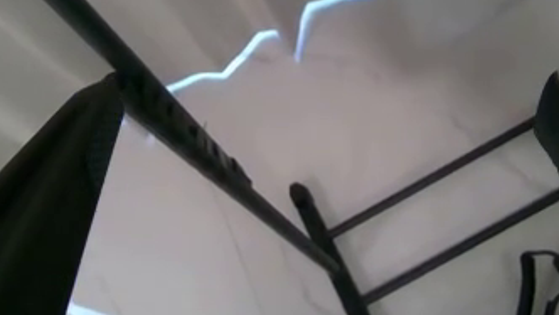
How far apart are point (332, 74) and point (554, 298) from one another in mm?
631

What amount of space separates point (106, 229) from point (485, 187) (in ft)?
2.71

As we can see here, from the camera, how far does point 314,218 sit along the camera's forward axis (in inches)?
43.63

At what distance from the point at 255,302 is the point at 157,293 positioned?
22.0 centimetres

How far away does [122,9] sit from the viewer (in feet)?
3.67

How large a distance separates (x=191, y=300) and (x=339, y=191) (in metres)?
0.37

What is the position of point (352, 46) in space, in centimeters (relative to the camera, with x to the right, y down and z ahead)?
(17.1, -26.0, 126.2)

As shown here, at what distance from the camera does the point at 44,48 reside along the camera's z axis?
1.09 metres

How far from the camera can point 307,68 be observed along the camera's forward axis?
1282mm

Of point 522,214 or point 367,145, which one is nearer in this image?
point 522,214

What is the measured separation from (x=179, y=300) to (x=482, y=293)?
0.59m

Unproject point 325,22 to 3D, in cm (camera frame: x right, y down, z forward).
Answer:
(11.3, -32.7, 131.0)

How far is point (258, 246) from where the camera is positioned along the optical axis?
1147mm

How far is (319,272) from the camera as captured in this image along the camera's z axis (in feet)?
3.56

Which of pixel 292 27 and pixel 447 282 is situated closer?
pixel 447 282

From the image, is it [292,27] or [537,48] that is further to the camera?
[292,27]

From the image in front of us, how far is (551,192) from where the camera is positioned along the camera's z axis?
99.0cm

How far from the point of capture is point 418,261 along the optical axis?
3.373 ft

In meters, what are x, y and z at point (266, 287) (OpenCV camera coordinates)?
(-0.024, 0.253, 1.107)

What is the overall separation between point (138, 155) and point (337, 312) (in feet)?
1.99

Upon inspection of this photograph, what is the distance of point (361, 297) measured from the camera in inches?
40.36
